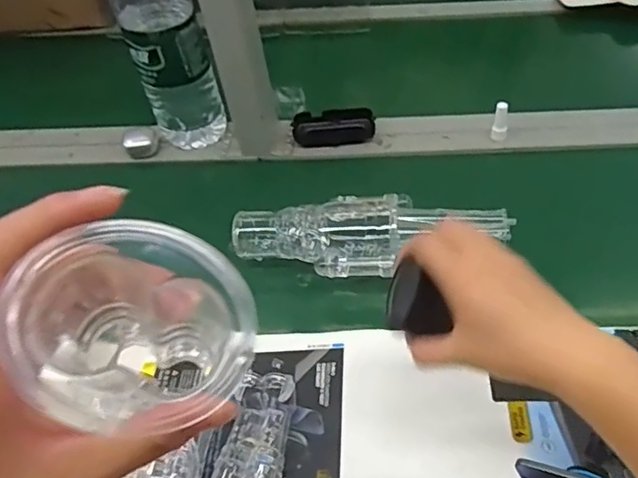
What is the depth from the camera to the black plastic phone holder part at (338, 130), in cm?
78.5
